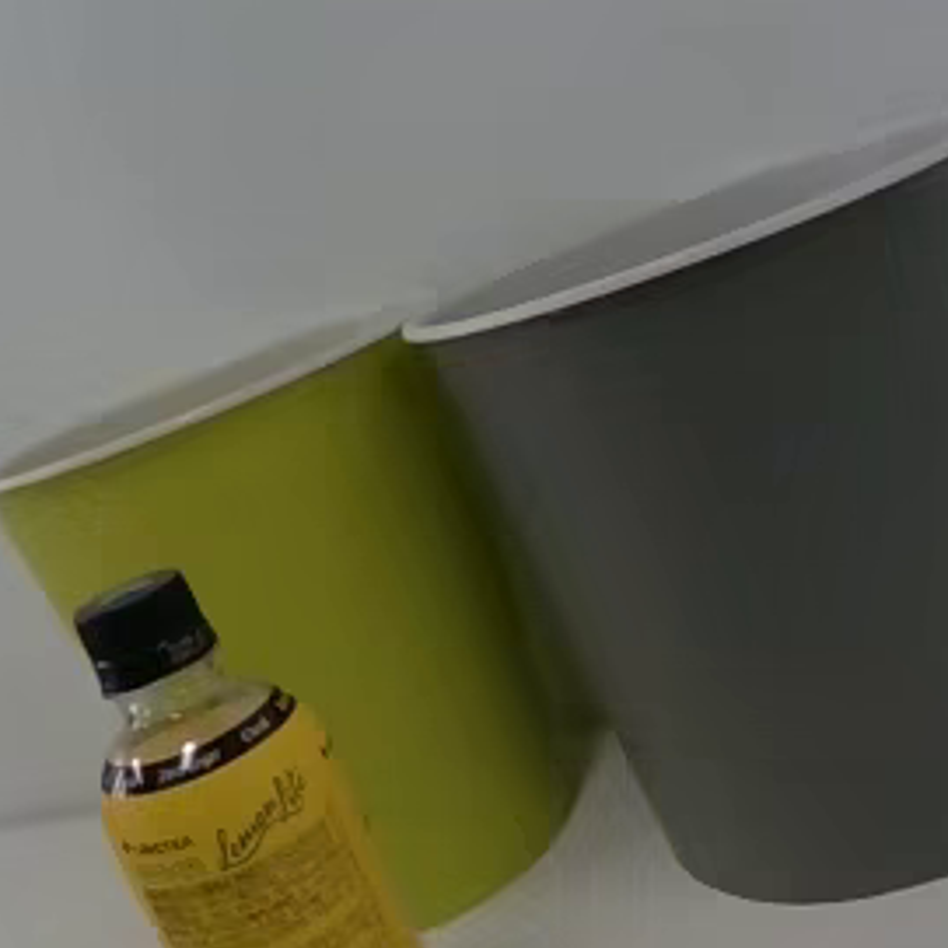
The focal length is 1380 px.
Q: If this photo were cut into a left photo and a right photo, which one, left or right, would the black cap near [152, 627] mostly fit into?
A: left
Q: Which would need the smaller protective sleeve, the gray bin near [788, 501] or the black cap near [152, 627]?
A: the black cap
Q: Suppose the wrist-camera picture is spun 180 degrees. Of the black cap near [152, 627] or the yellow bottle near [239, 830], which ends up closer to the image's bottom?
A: the black cap
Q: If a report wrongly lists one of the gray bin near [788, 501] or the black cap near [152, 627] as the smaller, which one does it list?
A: the gray bin
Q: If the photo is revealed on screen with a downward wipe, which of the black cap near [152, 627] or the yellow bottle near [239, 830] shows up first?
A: the black cap
